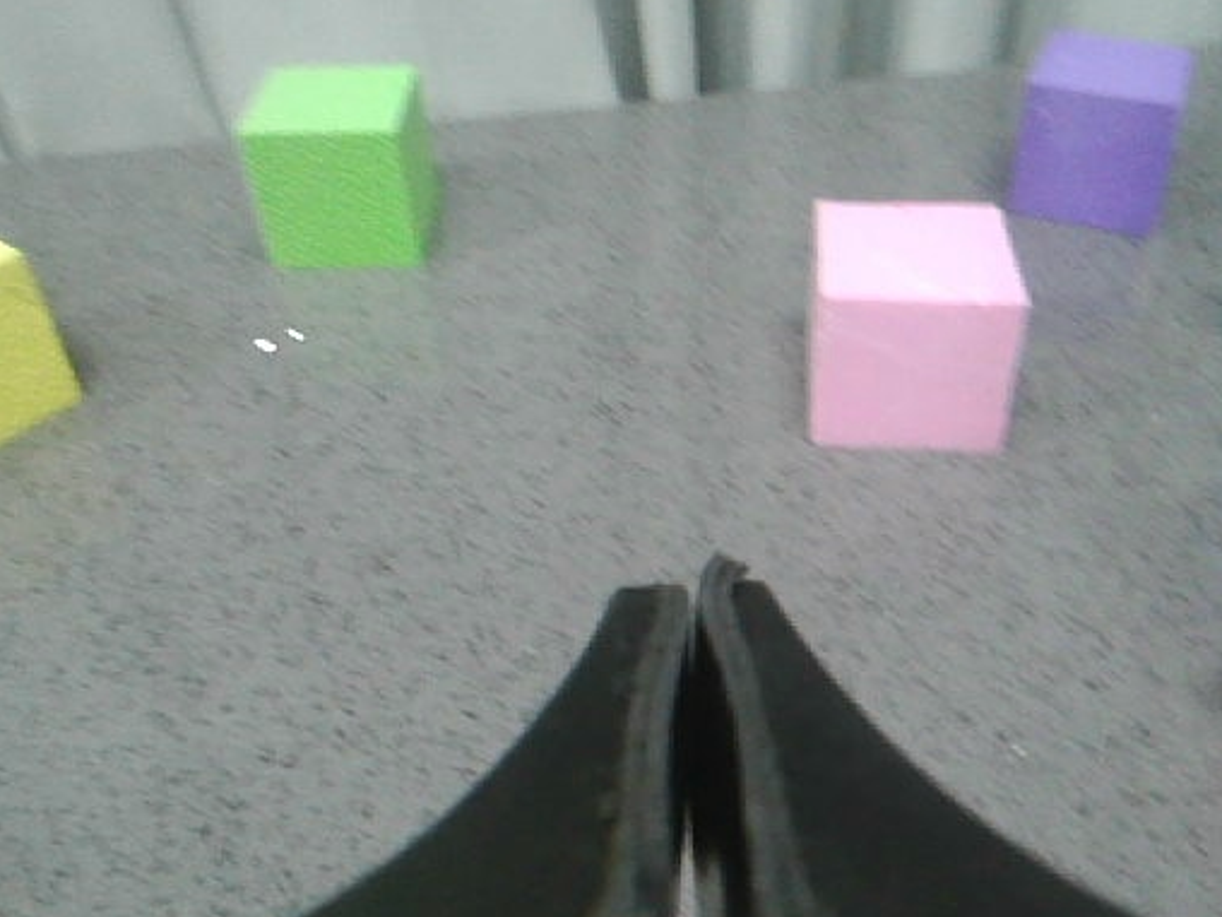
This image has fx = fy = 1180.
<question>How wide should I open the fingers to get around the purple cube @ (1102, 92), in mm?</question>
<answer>60 mm</answer>
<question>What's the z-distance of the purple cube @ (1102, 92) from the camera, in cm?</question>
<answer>47.2 cm</answer>
